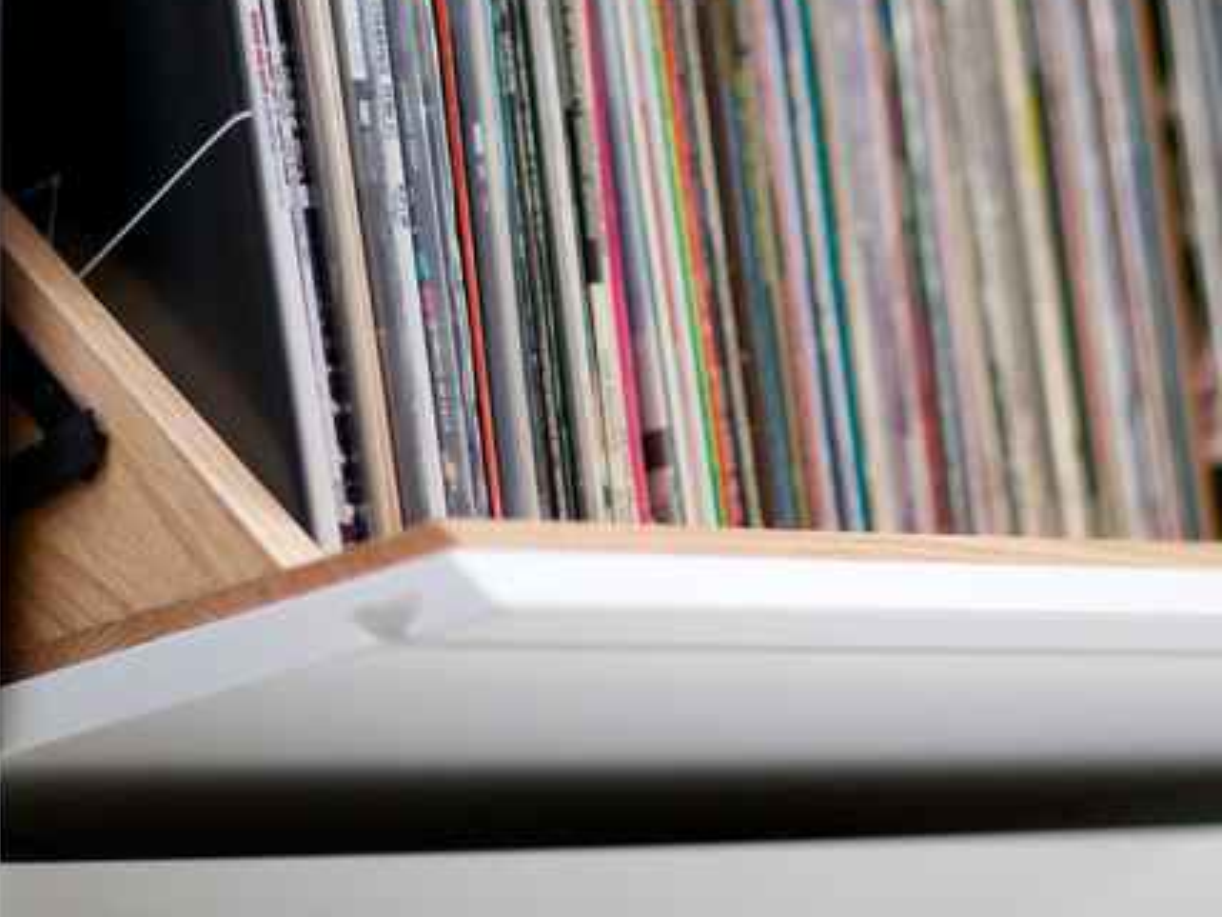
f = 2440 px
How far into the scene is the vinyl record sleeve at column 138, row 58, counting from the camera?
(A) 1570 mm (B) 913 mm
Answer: B
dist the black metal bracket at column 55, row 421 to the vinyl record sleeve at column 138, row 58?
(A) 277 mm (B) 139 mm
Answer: B
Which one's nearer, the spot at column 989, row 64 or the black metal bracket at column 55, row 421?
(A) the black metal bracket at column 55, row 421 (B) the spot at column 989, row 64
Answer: A
